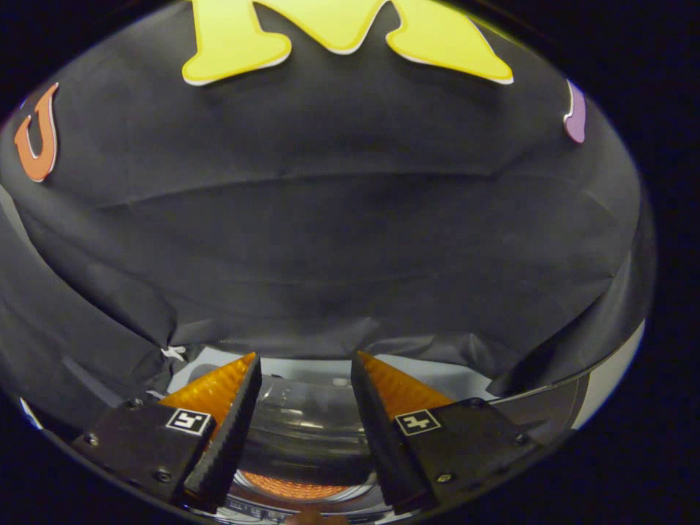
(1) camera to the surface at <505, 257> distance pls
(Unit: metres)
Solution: 0.463 m
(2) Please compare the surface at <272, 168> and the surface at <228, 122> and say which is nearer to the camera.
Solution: the surface at <228, 122>
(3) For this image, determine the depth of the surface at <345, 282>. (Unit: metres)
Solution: 0.529 m
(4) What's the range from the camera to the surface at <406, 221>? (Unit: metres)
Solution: 0.372 m
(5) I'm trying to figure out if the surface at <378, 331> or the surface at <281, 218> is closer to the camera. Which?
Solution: the surface at <281, 218>
